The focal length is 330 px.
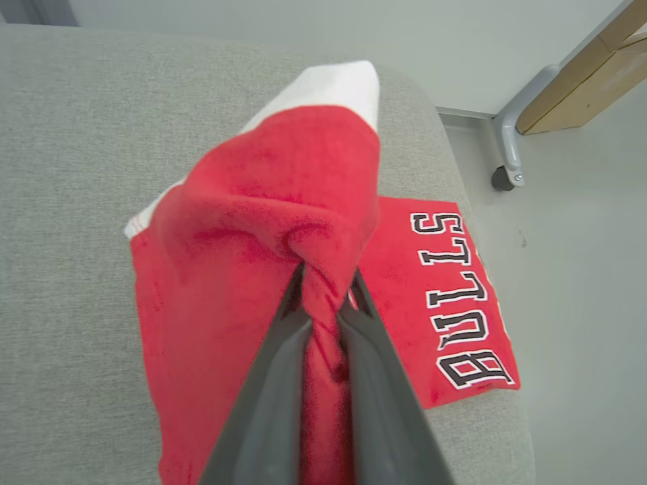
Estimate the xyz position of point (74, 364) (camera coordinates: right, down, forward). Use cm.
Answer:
(-15.2, 7.4, 19.4)

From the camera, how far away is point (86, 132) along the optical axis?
246 mm

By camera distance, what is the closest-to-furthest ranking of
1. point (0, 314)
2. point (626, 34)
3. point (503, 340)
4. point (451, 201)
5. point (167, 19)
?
point (0, 314) < point (503, 340) < point (451, 201) < point (167, 19) < point (626, 34)

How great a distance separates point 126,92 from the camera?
0.888ft

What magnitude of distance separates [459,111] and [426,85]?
15.1cm

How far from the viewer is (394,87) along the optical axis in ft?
1.249

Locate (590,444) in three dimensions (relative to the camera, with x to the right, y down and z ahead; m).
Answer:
(0.592, 0.449, 0.728)

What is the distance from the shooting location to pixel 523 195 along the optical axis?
0.923 meters

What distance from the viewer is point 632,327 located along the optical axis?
85.7cm

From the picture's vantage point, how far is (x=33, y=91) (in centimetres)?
24.9

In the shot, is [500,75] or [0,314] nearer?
[0,314]

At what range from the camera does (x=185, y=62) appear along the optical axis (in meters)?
0.304

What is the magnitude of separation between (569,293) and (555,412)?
0.967ft

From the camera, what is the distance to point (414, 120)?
366 millimetres

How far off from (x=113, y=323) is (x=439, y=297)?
227 millimetres

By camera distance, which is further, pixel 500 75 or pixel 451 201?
pixel 500 75

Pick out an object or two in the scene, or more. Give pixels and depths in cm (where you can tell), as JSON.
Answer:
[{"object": "garment", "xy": [259, 221]}, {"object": "castor leg", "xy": [512, 150], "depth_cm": 84.9}]

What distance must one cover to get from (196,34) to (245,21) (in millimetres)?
90
